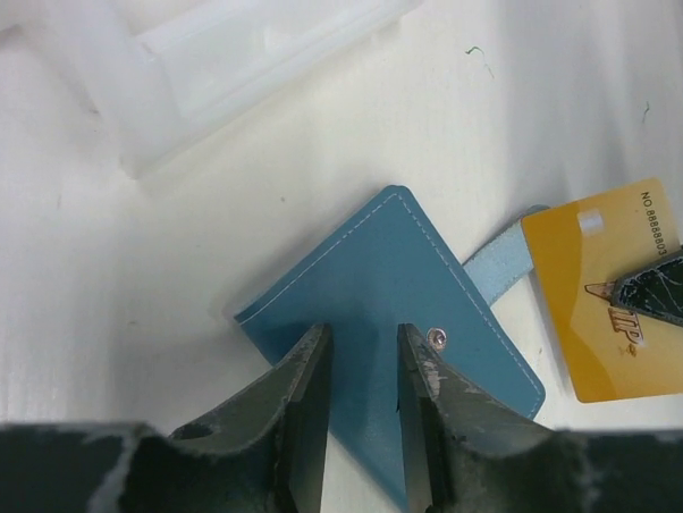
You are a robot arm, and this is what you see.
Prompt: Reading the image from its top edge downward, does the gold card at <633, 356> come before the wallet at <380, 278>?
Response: no

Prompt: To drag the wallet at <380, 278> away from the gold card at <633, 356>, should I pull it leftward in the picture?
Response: yes

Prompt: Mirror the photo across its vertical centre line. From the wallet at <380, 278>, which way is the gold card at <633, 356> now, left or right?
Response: left

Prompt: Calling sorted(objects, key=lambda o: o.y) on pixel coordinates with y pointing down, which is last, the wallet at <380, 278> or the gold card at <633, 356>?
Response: the gold card

